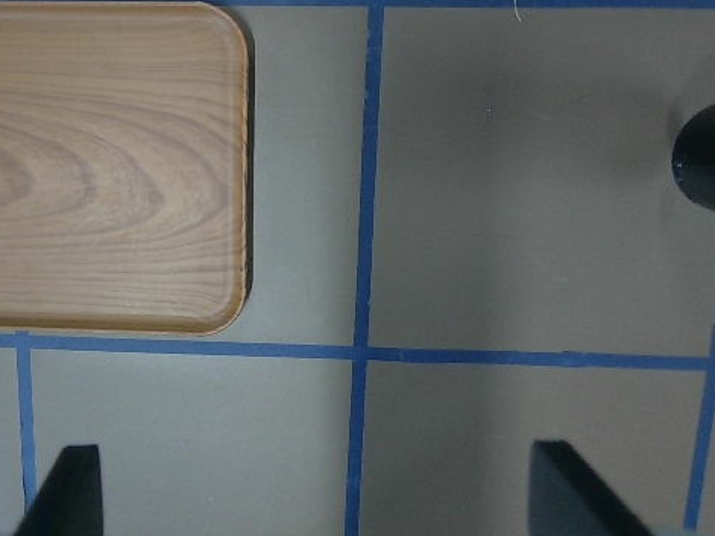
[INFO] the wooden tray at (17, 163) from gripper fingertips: 38 cm
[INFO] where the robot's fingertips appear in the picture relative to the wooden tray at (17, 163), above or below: below
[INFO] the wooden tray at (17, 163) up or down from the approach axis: up
